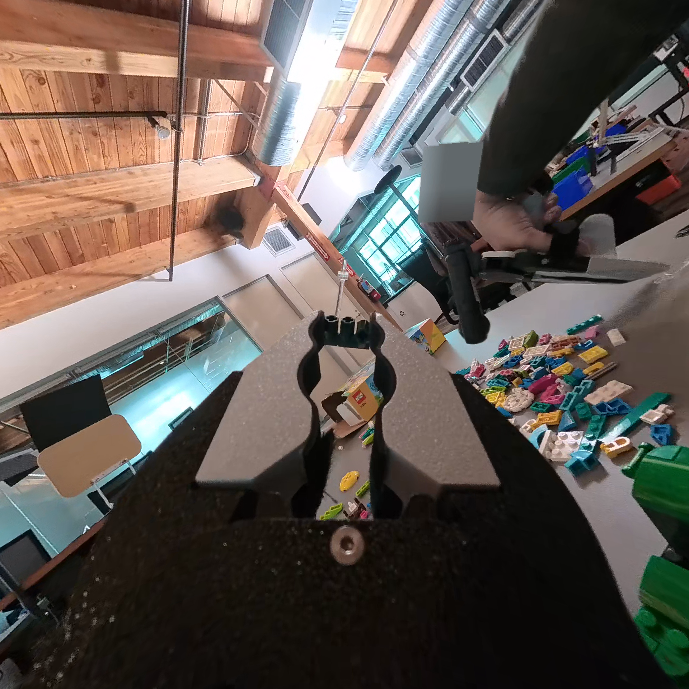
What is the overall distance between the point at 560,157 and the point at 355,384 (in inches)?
146.42

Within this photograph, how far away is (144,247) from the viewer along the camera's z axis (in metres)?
3.877

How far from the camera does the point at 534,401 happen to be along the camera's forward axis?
0.261 meters

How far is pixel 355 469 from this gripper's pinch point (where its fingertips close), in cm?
30.9

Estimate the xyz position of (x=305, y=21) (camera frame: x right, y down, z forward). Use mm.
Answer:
(-259, -2128, 1905)

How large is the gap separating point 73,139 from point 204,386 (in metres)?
2.670

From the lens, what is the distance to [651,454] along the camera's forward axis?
4.37 inches

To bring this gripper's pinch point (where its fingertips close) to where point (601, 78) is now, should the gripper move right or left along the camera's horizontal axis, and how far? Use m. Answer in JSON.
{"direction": "right", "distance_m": 0.208}

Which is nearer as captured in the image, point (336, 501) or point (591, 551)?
point (591, 551)

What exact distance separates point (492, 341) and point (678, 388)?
270 mm

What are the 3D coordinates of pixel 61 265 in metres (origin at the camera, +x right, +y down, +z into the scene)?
(-3.199, -0.897, 3.264)

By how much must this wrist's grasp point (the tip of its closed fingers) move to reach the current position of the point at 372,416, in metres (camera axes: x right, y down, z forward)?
(0.051, 0.149, 0.385)

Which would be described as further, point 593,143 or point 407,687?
point 593,143

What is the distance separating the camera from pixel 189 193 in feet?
10.317

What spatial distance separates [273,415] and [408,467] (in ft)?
0.122

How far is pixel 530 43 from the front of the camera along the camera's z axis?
9.57 inches

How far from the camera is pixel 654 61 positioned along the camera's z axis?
11.225 ft

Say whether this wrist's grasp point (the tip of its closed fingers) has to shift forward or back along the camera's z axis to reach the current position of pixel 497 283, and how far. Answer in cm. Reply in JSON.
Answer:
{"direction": "forward", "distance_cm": 174.2}

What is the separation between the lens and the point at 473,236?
5.915 ft

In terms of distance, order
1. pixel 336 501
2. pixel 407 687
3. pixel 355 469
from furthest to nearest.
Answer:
pixel 355 469, pixel 336 501, pixel 407 687

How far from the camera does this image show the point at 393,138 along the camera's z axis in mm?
4907

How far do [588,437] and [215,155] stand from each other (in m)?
4.362

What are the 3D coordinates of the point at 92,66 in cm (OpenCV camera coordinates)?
(-154.4, -170.5, 177.3)

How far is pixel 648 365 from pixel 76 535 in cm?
419.5

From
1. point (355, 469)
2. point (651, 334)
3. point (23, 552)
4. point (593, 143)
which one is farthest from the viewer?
point (23, 552)

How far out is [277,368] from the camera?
3.76 inches
